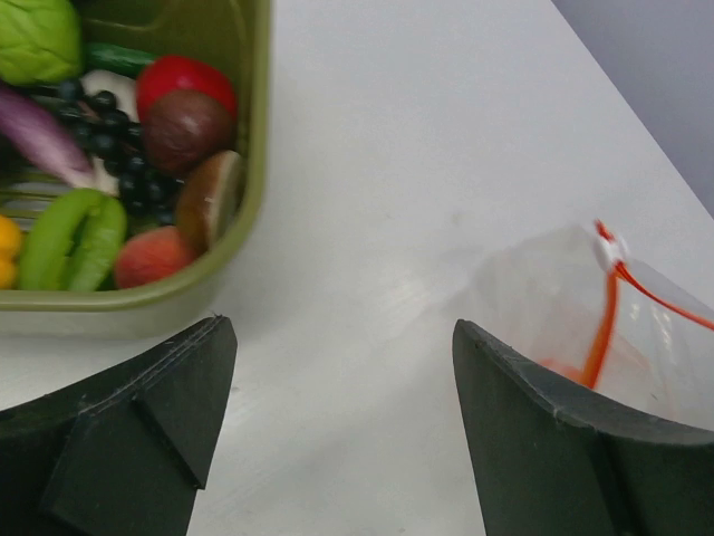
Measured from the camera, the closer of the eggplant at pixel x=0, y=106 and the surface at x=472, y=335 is the surface at x=472, y=335.
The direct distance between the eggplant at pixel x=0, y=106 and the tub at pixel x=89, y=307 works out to 22 cm.
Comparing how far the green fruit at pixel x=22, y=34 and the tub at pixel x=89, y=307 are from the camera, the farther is the green fruit.
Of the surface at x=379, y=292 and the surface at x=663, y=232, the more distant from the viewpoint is the surface at x=663, y=232.
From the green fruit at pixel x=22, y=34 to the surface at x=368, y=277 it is 31 cm.
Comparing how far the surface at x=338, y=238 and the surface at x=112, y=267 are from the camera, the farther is the surface at x=338, y=238.
